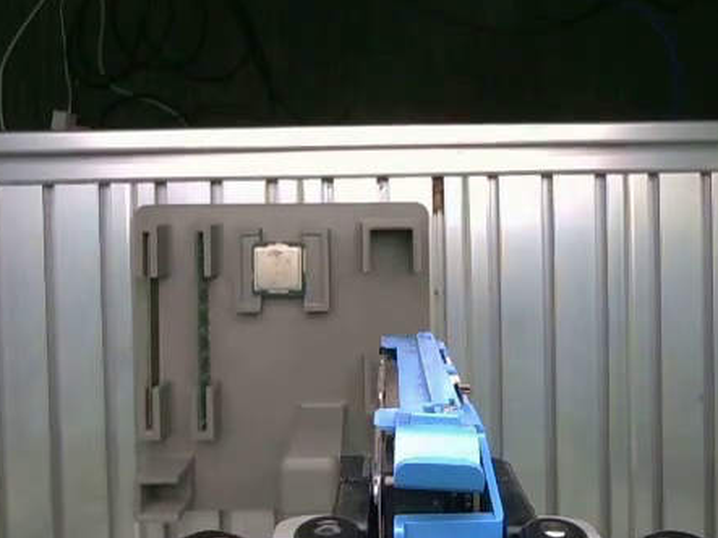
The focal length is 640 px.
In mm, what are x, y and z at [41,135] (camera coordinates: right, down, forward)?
(-227, -96, 464)

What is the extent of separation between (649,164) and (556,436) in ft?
0.696

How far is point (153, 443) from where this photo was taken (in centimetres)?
45.9

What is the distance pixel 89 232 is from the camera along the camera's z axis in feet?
1.536

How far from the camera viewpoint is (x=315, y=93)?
1295 millimetres

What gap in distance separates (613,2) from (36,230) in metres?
1.221

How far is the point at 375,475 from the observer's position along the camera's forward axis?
0.140 meters

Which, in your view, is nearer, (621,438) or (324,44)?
(621,438)

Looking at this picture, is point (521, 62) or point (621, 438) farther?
point (521, 62)

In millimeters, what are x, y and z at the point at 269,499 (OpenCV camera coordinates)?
(-63, 165, 469)

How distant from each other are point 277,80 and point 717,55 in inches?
36.02

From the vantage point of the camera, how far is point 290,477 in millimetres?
325

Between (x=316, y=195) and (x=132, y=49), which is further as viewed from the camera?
(x=132, y=49)

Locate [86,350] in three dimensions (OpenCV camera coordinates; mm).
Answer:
(-195, 58, 473)

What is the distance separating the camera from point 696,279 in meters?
0.464

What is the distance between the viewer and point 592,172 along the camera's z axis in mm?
460

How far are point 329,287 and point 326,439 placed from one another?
0.118 metres

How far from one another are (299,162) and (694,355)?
325 millimetres

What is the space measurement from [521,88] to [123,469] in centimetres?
108.4

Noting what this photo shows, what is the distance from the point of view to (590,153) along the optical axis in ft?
1.505

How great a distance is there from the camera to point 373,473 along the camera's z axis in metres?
0.141
